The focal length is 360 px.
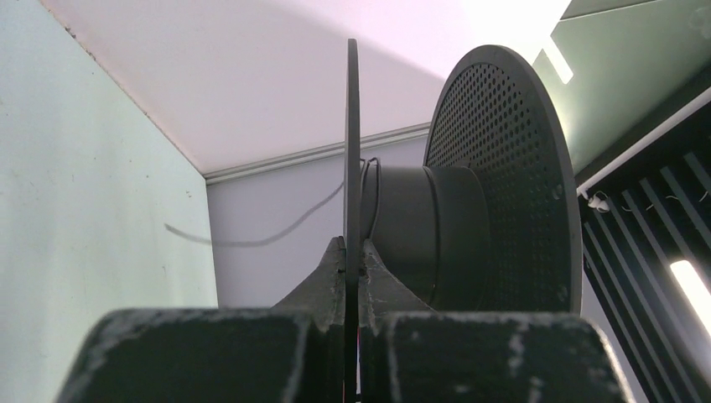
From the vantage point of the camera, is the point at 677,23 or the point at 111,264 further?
the point at 677,23

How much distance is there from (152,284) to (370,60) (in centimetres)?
61.0

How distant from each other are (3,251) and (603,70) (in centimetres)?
172.3

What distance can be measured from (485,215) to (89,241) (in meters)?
0.520

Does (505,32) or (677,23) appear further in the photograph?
(677,23)

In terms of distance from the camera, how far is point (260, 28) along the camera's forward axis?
25.39 inches

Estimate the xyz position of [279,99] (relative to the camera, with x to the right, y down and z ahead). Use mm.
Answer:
(-180, -235, 827)

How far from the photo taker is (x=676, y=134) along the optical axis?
1.732 meters

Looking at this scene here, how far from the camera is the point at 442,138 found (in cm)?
21.9

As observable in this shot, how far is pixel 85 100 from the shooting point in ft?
1.766

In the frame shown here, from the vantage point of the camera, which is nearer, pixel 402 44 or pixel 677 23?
pixel 402 44

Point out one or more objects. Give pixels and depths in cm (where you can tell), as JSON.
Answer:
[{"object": "hair-fine dark grey wire", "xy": [251, 244]}, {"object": "hub", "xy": [423, 232], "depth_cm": 16.2}]

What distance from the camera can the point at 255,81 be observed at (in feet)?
2.488

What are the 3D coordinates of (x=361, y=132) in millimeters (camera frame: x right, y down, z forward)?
(10, -200, 1040)

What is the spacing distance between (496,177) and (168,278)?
67.0 centimetres

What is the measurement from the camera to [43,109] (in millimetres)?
446

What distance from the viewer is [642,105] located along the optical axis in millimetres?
1681

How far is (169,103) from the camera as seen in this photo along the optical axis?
29.59 inches
